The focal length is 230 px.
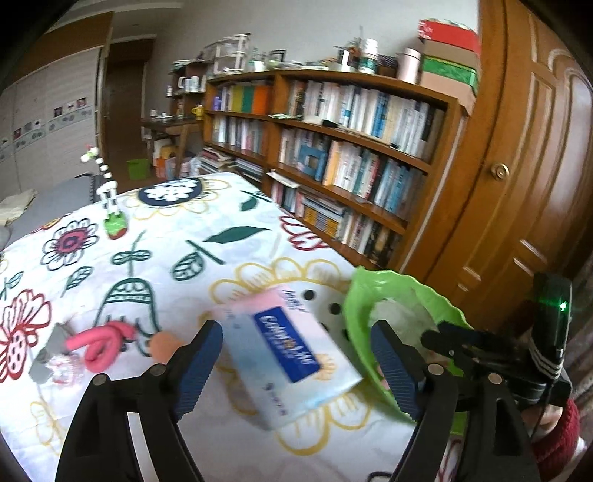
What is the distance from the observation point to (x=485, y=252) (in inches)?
28.53

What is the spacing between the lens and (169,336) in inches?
7.26

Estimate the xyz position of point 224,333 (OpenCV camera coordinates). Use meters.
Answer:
(-0.063, 0.062, 0.184)

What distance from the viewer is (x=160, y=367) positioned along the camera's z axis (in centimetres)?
7.0

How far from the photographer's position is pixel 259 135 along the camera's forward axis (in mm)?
1183

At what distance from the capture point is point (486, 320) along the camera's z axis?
0.806 meters

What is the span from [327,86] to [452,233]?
83.9 centimetres

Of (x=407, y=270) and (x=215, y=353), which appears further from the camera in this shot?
(x=407, y=270)

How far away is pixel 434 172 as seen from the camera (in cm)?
59.9

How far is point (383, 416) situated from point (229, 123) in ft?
5.525

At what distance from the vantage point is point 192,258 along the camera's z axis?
0.303 m

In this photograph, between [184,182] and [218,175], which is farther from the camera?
[218,175]

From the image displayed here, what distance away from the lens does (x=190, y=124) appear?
1374 mm

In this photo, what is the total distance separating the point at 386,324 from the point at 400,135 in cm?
83.8

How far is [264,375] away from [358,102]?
965 millimetres

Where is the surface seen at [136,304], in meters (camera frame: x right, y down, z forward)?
(-0.199, 0.052, 0.227)

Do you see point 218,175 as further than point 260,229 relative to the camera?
Yes

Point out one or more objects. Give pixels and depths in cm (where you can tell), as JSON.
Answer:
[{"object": "flowered bedspread", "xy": [208, 260], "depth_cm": 30.8}, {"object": "soft tissue pack", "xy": [293, 352], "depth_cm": 17.8}, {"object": "green bowl", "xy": [389, 276], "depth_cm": 28.9}, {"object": "wooden door", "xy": [519, 167]}, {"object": "pink soft toy", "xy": [100, 341]}, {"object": "grey cloth", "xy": [48, 356]}]
